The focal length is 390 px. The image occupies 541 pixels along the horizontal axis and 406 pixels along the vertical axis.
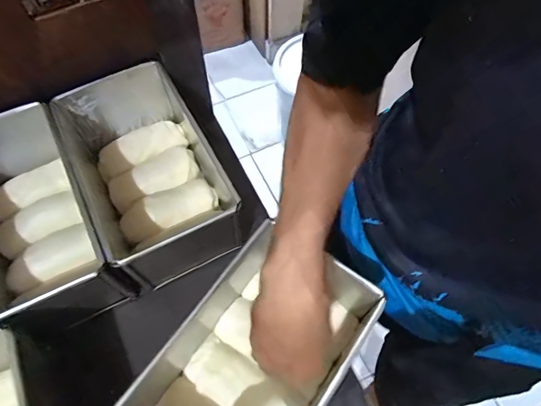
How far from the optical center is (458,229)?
12.89 inches

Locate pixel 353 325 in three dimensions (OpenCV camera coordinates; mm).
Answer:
(102, 150, 482)

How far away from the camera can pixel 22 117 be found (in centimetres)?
50.9

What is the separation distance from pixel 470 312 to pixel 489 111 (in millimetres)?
162

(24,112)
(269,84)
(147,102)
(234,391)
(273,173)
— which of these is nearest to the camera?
(234,391)

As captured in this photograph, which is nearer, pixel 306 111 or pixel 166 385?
pixel 306 111

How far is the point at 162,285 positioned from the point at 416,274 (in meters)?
0.330

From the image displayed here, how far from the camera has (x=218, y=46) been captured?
5.436 feet

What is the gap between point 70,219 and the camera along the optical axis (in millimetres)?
543

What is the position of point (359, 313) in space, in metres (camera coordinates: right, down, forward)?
(0.109, 0.136, 0.484)

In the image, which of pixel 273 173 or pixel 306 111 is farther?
pixel 273 173

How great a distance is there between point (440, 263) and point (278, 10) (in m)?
1.457

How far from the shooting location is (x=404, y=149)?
0.348m

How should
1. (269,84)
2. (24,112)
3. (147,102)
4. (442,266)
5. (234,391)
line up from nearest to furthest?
1. (442,266)
2. (234,391)
3. (24,112)
4. (147,102)
5. (269,84)

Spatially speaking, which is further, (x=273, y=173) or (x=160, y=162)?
(x=273, y=173)

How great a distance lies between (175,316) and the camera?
20.55 inches

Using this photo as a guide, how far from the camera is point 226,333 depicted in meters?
0.474

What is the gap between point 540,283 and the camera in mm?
268

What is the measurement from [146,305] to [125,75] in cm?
31.0

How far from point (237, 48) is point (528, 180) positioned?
159.2cm

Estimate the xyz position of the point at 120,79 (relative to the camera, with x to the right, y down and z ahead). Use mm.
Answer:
(-203, -168, 535)

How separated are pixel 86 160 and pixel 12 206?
0.117 metres

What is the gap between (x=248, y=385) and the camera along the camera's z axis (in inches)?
17.68
